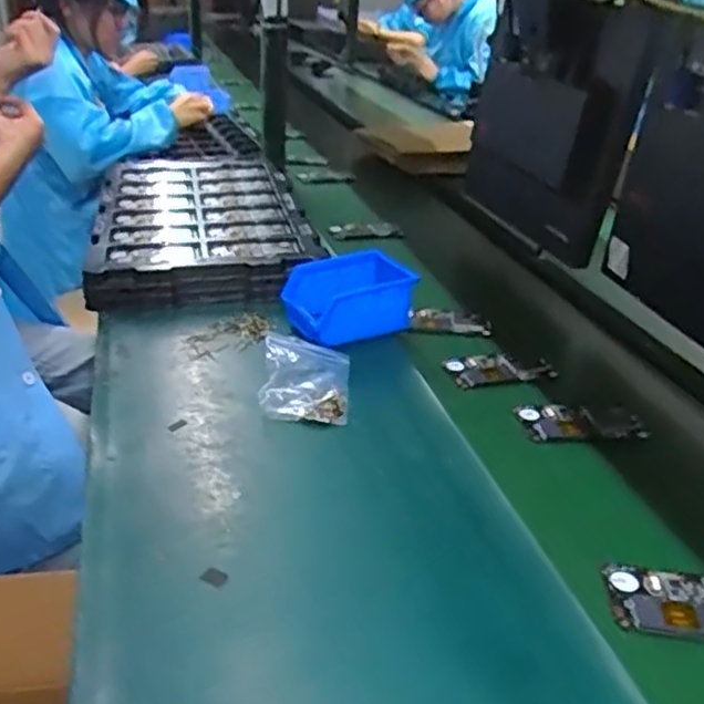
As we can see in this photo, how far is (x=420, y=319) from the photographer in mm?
962

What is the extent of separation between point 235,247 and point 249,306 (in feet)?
0.391

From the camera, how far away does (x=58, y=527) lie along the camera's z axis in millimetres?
1075

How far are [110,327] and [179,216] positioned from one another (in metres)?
0.318

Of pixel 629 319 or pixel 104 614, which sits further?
pixel 629 319

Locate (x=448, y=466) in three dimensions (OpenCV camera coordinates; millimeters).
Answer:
(90, 107, 682)

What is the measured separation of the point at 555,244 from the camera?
1.140 metres

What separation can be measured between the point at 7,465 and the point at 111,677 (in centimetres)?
66.6

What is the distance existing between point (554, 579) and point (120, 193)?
0.981 metres

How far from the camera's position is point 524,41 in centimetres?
113.0

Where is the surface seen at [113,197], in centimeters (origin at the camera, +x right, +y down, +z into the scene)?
(-39.6, -25.4, 121.7)

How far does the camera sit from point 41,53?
1076 mm

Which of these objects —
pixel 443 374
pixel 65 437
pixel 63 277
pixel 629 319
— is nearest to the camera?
pixel 443 374

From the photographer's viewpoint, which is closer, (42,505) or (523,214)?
(42,505)

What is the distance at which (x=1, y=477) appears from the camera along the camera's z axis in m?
1.019

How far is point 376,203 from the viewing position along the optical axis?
1557mm

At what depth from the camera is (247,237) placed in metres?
1.117

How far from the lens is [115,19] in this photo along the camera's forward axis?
1655 mm

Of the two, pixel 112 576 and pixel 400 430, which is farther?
pixel 400 430

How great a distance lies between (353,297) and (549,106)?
467mm

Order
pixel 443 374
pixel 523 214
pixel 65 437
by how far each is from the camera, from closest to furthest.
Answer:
pixel 443 374 → pixel 65 437 → pixel 523 214

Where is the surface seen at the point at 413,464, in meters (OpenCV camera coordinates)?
(0.057, 0.106, 0.683)

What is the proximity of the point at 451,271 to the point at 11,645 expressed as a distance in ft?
3.263
